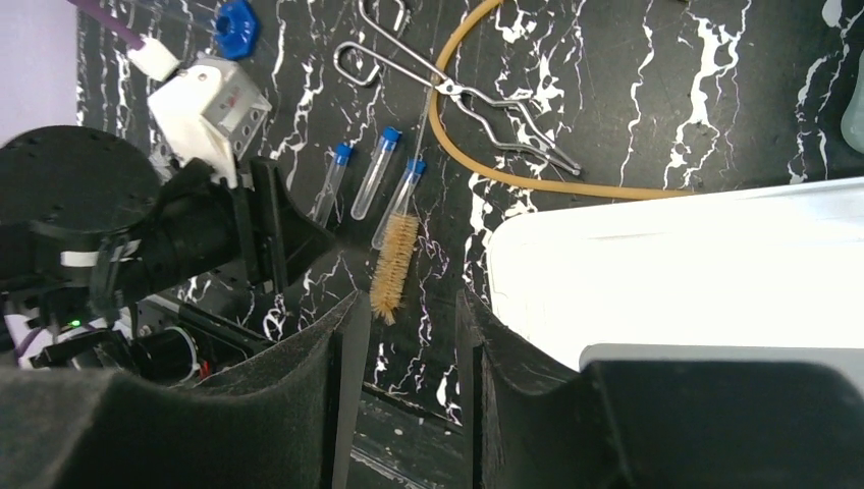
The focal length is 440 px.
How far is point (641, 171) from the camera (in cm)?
29.3
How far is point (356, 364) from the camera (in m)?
0.128
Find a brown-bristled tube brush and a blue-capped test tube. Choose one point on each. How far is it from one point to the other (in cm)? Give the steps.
Brown-bristled tube brush: pixel (403, 223), depth ≈ 35.8 cm
Blue-capped test tube: pixel (391, 134), depth ≈ 36.3 cm
Difference across the image ≈ 7.4 cm
Depth difference = 36.3 − 35.8 = 0.5 cm
Distance = √(difference across the image² + depth difference²) = √(7.4² + 0.5²) = 7.4 cm
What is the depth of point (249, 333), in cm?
47.9
